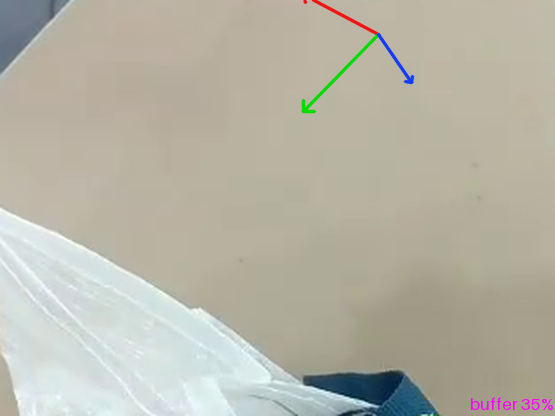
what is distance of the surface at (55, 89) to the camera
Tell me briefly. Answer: Looks like 0.408 m.
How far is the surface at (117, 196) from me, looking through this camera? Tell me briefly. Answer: Maybe 0.405 m.
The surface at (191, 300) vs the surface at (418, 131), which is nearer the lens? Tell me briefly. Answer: The surface at (191, 300) is nearer the lens.
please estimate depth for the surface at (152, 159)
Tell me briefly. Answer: Somewhere near 0.416 m.
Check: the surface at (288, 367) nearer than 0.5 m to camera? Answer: Yep
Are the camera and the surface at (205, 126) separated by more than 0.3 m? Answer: Yep
